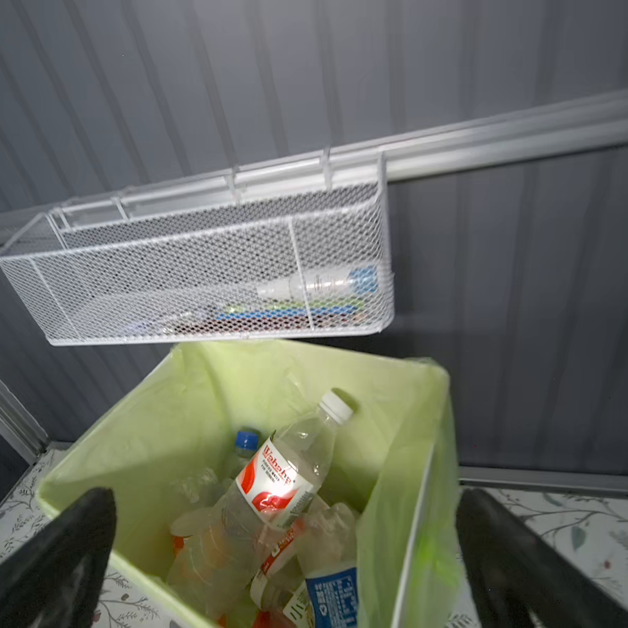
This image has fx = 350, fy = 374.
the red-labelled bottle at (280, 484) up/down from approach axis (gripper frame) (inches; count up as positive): -7.5
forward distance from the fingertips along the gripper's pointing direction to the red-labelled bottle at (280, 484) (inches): 6.1
